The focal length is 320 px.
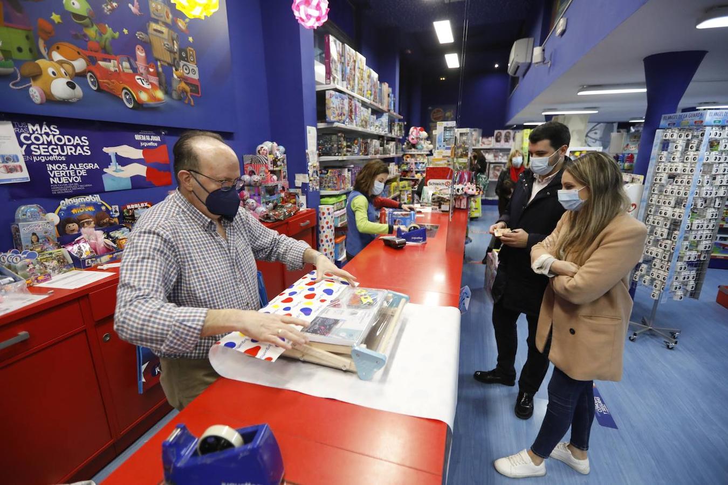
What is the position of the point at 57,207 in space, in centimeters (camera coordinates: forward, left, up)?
(208, 197, 23)

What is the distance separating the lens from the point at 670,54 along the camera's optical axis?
2.97m

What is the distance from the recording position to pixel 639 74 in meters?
3.74

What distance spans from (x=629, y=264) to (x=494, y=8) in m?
7.82

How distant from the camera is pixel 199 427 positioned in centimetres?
96

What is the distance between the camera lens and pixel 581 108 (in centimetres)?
729

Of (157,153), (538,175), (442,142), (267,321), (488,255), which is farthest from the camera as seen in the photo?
(442,142)

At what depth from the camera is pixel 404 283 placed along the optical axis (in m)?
2.03

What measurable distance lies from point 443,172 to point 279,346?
4.79m

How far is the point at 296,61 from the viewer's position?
3812 mm

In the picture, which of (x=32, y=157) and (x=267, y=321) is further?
(x=32, y=157)

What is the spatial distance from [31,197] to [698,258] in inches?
217

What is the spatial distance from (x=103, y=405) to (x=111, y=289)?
68 centimetres

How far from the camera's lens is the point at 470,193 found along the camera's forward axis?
4.65 m

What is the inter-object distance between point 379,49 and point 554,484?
8.36 m

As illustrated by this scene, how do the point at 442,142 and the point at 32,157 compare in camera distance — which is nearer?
the point at 32,157

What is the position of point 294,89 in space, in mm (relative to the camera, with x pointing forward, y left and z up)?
(3898, 843, 1851)

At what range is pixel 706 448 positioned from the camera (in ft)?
6.81

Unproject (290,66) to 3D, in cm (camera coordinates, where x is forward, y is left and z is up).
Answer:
(385, 87, 210)

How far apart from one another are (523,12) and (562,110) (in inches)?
93.5

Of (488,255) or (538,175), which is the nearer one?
(538,175)

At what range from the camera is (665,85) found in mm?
3070

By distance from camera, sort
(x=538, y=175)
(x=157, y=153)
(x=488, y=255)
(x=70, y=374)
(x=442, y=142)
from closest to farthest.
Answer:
(x=70, y=374), (x=538, y=175), (x=157, y=153), (x=488, y=255), (x=442, y=142)
